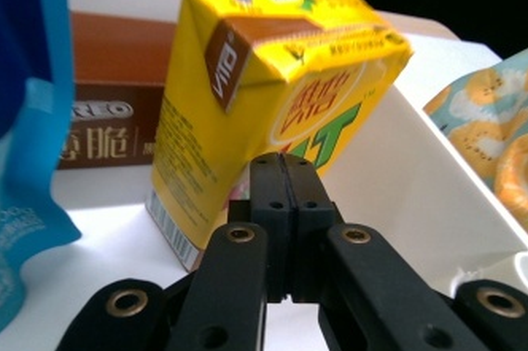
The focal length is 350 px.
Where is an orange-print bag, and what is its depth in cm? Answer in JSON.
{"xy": [511, 113], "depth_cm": 16.5}
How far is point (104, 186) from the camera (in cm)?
16.5
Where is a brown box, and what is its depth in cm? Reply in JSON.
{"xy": [121, 43], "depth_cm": 14.9}
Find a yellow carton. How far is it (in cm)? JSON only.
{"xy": [255, 92], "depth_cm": 8.8}
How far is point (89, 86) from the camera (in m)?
0.130
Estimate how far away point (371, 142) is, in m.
0.163
